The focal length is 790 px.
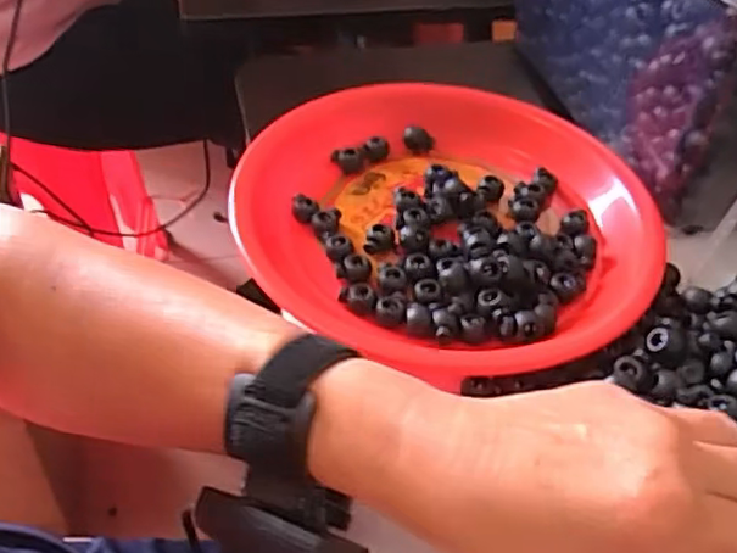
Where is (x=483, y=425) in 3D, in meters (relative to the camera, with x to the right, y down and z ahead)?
(0.040, 0.052, 0.279)

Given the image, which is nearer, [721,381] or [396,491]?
[396,491]

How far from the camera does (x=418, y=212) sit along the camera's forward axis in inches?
17.60

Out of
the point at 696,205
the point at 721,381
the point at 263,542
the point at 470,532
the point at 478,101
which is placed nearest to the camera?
the point at 470,532

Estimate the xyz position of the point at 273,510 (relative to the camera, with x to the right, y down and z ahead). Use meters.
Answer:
(-0.037, 0.090, 0.301)

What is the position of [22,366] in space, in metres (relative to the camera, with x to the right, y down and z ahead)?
(-0.151, 0.039, 0.334)

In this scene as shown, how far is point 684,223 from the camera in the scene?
46.0cm

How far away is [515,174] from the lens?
489mm

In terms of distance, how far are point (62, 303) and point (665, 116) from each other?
32.7 centimetres

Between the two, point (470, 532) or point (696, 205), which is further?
point (696, 205)

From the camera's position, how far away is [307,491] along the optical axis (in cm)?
30.6

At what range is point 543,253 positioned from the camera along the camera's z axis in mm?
429

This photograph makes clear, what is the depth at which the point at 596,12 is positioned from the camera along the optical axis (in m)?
0.489

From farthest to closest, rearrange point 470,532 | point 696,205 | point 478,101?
point 478,101
point 696,205
point 470,532

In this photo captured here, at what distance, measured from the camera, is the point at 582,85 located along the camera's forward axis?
539 millimetres

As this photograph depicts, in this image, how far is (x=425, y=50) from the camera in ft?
2.051

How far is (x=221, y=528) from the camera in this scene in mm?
308

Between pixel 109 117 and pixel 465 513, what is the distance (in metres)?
0.871

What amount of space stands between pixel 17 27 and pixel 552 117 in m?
0.626

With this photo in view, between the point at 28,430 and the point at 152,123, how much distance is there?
42.1 centimetres

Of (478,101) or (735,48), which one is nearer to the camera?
(735,48)

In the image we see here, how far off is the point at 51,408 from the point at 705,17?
364 mm

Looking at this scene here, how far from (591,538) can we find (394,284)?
186 mm
